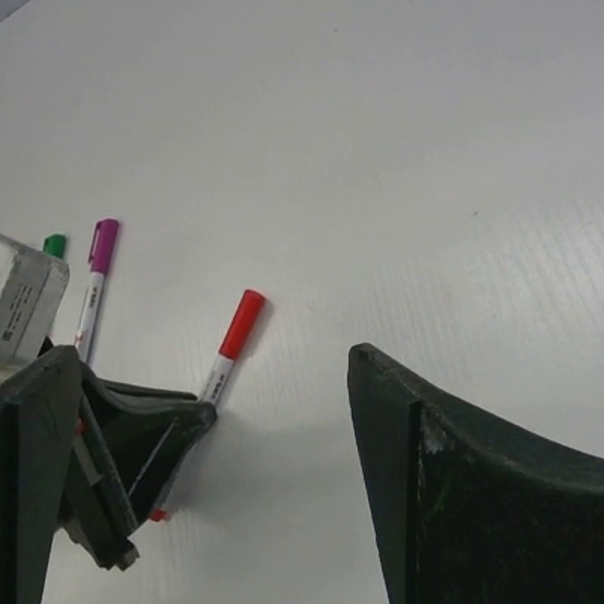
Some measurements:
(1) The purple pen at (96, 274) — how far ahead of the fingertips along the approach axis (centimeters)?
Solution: 19.0 cm.
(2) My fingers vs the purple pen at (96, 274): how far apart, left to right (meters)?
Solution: Left: 0.083 m.
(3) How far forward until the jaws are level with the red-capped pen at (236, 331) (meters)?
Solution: 0.114 m.
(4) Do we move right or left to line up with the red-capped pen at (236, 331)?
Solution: Right.
